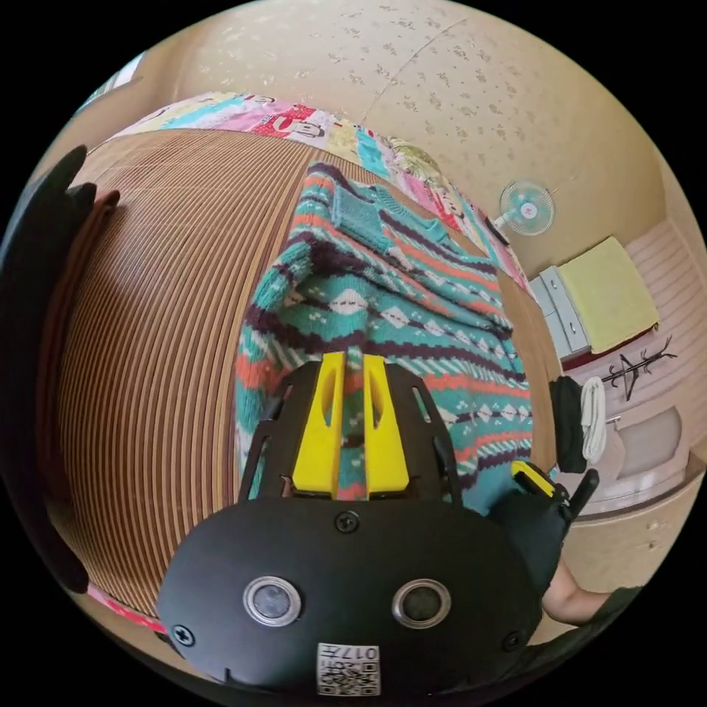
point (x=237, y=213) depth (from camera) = 9.3 inches.
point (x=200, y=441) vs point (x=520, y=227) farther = Point (x=520, y=227).
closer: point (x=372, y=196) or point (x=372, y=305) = Point (x=372, y=305).
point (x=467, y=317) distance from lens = 15.3 inches.
